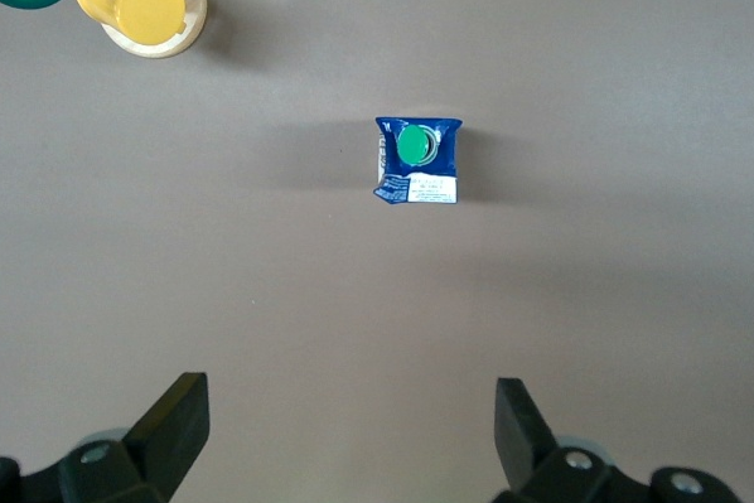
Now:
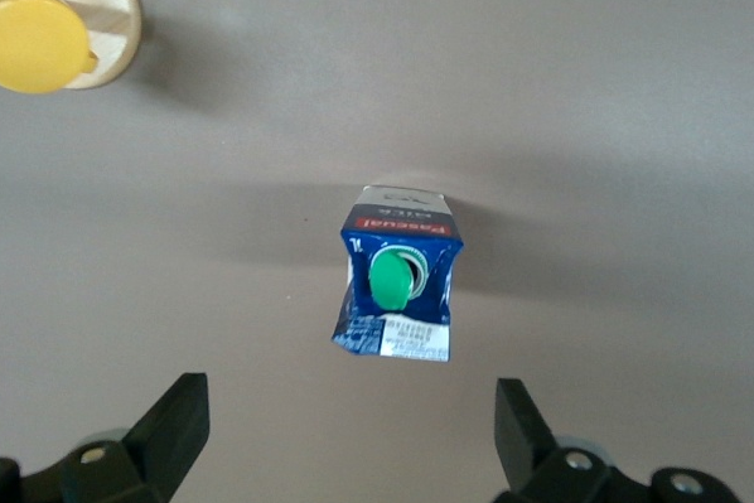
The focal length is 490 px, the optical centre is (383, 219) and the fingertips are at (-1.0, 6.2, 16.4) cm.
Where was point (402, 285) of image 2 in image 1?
[420, 146]
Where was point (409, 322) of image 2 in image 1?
[427, 178]
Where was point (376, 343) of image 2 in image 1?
[404, 194]
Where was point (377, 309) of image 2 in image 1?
[404, 170]
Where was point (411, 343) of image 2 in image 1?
[429, 191]
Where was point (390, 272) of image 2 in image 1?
[411, 138]
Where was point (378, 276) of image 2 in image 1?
[403, 142]
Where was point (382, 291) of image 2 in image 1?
[406, 151]
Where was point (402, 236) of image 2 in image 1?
[419, 119]
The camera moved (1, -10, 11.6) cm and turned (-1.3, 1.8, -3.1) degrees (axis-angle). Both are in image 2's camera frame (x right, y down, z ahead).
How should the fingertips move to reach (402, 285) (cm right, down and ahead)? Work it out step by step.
Match in image 1: (420, 146)
Lens distortion: small
With the camera's turn undone = (420, 146) rotated by (1.3, -1.8, 3.1) degrees = (409, 136)
Shift in y = 136 - 285 = -149 px
Pixels from centre = 136 - 219 = -83 px
Depth = (focal length * move down - pixels from centre * move ahead) / shift = (490 * (-10) - (-83) * 11.6) / (-149) = (-4900 - (-962.8)) / (-149) = -3937.2 / (-149) = 26.4 cm
Right of the camera = (x - centre x) * depth / focal length = (402 - 383) * 26.4 / 490 = 1.0 cm
Down from the camera = (y - centre y) * depth / focal length = (285 - 219) * 26.4 / 490 = 3.6 cm
From the fingertips = (right, down, depth) - fingertips = (1.0, 3.6, 26.4) - (-1.0, 6.2, 16.4) = (2.0, -2.6, 10.0) cm
Would closing now pinch that exact spot? no
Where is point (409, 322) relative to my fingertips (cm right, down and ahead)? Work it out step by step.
Match in image 1: (427, 178)
Lens distortion: small
With the camera's turn undone = (427, 178) rotated by (1.3, -1.8, 3.1) degrees = (414, 169)
Shift in y = 169 - 322 = -153 px
Pixels from centre = 169 - 219 = -50 px
Depth = (focal length * move down - pixels from centre * move ahead) / shift = (490 * (-10) - (-50) * 11.6) / (-153) = (-4900 - (-580)) / (-153) = -4320 / (-153) = 28.2 cm
Right of the camera = (x - centre x) * depth / focal length = (409 - 383) * 28.2 / 490 = 1.5 cm
Down from the camera = (y - centre y) * depth / focal length = (322 - 219) * 28.2 / 490 = 5.9 cm
From the fingertips = (right, down, depth) - fingertips = (1.5, 5.9, 28.2) - (-1.0, 6.2, 16.4) = (2.5, -0.3, 11.8) cm
Would closing now pinch that exact spot? no
